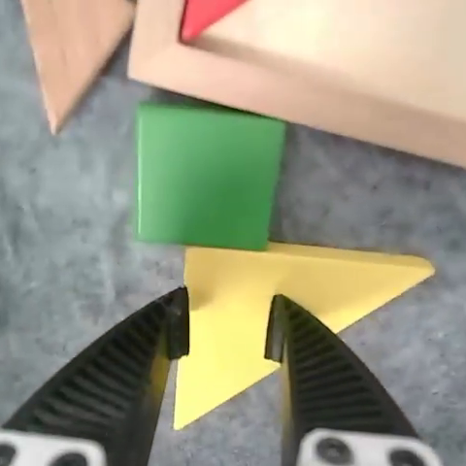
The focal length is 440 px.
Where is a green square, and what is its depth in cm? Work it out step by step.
Position in the image: (209, 160)
Edges: (138, 172), (276, 182)
Apparent span = √((276 − 138)² + (182 − 172)²) = 138 px
Actual span ≈ 3.4 cm
Depth = focal length × actual span ÷ apparent span = 440 × 3.4 ÷ 138 = 10.8 cm
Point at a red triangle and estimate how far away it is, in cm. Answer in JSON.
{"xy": [202, 14], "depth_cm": 9.8}
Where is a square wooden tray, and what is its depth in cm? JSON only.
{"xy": [422, 78], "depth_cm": 10.3}
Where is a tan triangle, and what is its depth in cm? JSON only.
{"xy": [75, 34], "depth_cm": 9.5}
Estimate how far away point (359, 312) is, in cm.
12.8
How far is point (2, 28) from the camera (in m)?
0.102
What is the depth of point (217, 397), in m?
0.143
